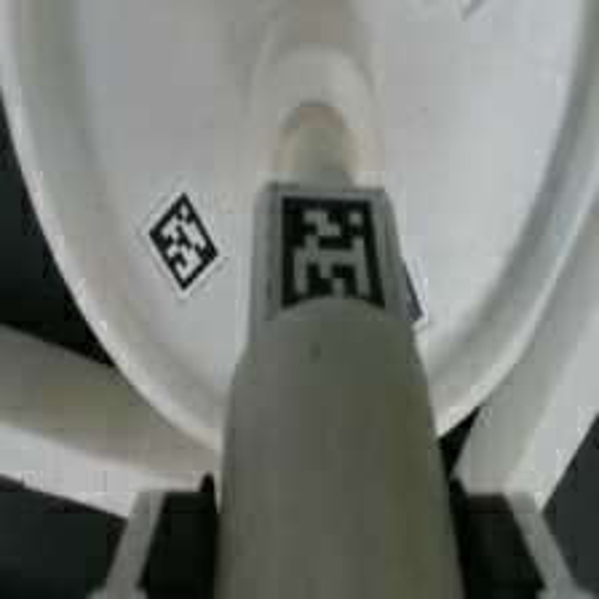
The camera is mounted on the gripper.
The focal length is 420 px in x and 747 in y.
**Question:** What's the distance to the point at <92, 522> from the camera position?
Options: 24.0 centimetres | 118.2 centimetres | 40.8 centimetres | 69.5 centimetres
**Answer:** 24.0 centimetres

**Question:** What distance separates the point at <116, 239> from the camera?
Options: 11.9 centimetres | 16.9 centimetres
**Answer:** 16.9 centimetres

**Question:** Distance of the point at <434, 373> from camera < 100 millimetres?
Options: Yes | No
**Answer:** No

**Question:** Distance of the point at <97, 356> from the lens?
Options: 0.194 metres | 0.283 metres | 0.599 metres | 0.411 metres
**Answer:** 0.194 metres

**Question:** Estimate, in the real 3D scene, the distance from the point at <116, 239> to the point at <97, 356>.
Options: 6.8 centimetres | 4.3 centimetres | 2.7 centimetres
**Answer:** 4.3 centimetres

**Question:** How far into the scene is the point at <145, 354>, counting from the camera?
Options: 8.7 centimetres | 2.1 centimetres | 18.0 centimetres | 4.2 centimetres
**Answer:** 18.0 centimetres

